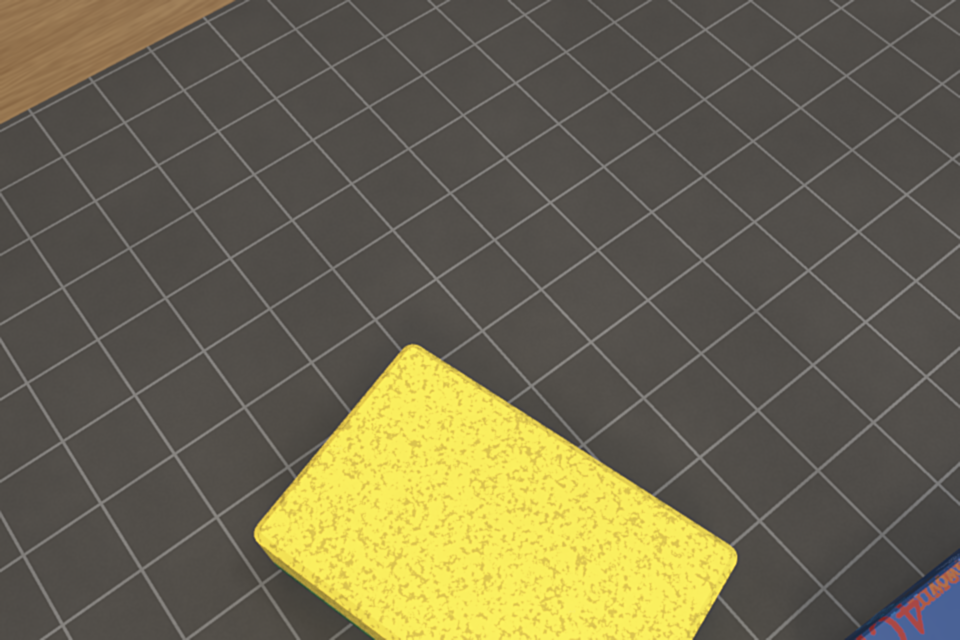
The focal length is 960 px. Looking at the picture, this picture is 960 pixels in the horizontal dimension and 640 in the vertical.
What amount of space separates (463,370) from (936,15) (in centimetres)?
23.1

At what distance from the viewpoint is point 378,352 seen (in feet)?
0.973

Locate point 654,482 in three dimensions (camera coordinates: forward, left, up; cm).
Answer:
(27.6, -5.0, -4.7)

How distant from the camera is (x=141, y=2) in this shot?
127.1 centimetres

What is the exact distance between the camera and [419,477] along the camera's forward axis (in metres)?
0.247

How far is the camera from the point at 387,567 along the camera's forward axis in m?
0.236

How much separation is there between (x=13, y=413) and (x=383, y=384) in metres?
0.118

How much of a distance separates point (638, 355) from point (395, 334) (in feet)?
0.248

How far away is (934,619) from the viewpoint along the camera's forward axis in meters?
0.232

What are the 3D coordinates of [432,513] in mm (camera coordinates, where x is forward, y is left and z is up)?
(243, 12, -49)

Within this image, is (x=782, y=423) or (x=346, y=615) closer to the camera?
(x=346, y=615)

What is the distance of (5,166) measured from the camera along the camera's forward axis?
0.331 metres

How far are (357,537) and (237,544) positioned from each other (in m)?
0.048

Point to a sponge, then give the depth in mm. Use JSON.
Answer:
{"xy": [483, 525], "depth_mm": 241}

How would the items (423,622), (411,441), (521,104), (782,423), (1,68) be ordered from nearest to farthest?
(423,622), (411,441), (782,423), (521,104), (1,68)

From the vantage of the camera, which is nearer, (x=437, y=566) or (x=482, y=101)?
(x=437, y=566)

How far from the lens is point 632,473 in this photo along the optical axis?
27.8 centimetres

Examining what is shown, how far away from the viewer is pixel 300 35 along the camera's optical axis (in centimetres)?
35.9
